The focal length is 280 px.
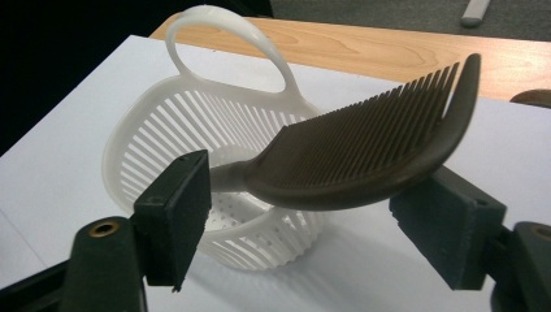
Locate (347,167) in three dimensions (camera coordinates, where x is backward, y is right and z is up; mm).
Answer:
(-74, 19, -3)

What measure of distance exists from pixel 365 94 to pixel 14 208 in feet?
1.308

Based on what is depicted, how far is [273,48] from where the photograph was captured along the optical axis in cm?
12.8

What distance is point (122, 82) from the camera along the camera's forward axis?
398 mm

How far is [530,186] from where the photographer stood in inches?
7.10

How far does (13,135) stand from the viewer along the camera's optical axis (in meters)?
0.790

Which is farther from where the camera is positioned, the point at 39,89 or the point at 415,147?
the point at 39,89

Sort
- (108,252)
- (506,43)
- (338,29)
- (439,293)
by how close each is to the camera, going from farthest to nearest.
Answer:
1. (338,29)
2. (506,43)
3. (439,293)
4. (108,252)

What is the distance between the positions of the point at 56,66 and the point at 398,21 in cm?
132.3

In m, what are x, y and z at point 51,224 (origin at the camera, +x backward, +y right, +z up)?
(-0.288, -0.230, -0.071)

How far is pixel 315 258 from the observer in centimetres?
19.5

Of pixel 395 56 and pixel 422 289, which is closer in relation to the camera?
pixel 422 289

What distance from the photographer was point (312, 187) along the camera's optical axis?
0.096 metres

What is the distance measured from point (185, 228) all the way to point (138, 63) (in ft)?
1.351

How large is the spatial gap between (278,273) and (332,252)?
0.131ft

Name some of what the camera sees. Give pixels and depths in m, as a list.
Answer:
- white slotted basket (161,130): 0.214 m

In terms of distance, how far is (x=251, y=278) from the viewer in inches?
7.88

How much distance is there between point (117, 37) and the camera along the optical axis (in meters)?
0.965
